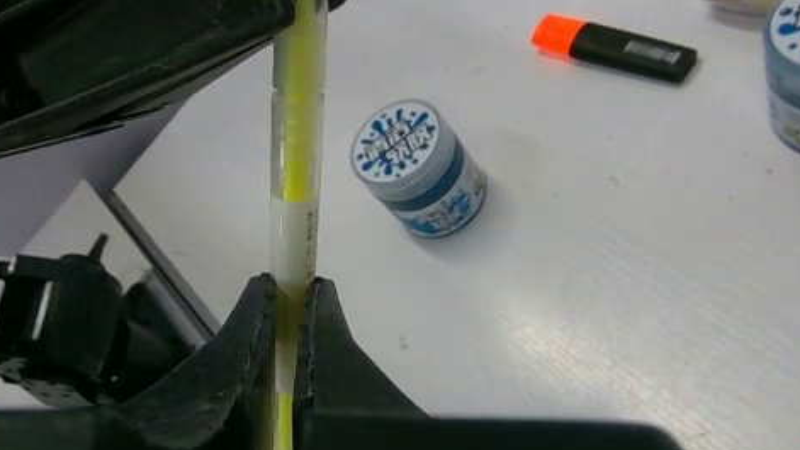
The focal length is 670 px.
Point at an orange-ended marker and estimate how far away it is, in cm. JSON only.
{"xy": [641, 55], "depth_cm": 40.7}
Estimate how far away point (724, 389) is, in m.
0.310
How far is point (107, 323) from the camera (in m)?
0.424
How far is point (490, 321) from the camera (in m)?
0.392
